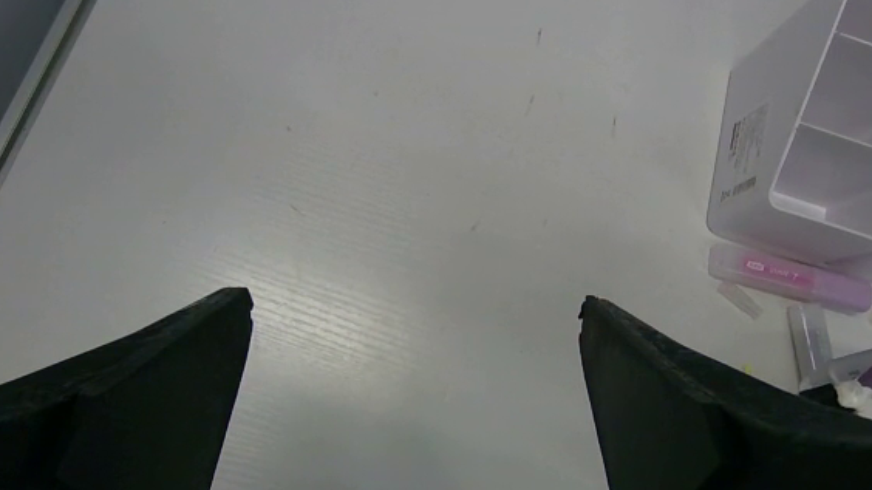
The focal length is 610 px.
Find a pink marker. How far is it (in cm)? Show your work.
Position in the image: (736, 265)
Edges: (710, 258), (871, 300)
Apparent span = √((871 − 710)² + (300 − 258)²) = 166 px
True span ≈ 11.8 cm
Distance = focal length × true span / apparent span = 610 × 11.8 / 166 = 43.4 cm
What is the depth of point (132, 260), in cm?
37.3
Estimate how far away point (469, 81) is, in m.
0.433
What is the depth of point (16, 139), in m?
0.388
